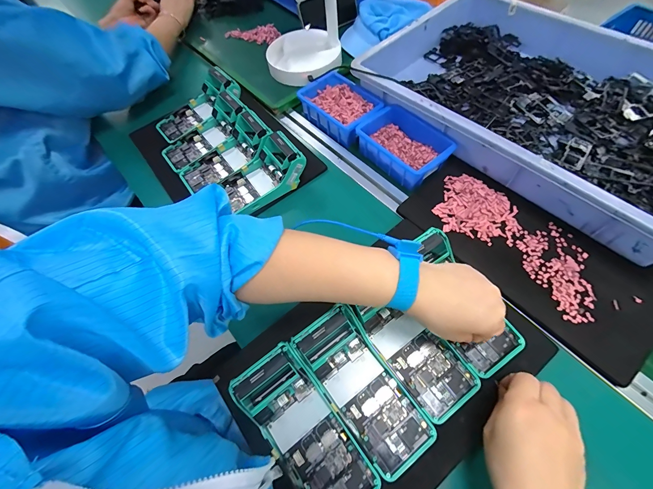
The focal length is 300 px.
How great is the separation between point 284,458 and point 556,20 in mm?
824

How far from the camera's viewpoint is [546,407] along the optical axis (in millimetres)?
267

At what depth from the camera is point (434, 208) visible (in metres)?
0.460

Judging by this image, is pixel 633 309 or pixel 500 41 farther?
pixel 500 41

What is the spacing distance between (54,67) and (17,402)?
533mm

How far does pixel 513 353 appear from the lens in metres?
0.345

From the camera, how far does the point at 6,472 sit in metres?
0.123

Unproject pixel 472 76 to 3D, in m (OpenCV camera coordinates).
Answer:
(0.273, -0.315, 0.562)

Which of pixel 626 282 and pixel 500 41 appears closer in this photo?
pixel 626 282

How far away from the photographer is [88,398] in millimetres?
176

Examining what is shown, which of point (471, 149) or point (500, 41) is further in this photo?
point (500, 41)

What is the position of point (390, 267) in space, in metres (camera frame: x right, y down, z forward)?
(0.059, 0.021, 0.278)

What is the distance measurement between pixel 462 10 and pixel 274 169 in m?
0.531

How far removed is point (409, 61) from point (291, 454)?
0.703m

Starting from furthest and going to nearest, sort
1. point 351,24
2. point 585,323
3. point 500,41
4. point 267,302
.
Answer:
point 351,24, point 500,41, point 585,323, point 267,302

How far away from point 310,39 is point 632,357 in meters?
0.732

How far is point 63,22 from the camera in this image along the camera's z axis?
17.30 inches

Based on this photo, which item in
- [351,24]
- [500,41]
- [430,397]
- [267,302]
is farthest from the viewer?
[351,24]

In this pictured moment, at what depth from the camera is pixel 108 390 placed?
0.601 feet

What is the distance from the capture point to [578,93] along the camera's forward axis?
1.721 feet

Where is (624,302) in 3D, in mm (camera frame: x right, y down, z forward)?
(371, 72, 373)

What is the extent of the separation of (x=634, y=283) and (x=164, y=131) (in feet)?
2.544

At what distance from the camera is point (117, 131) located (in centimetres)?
61.1
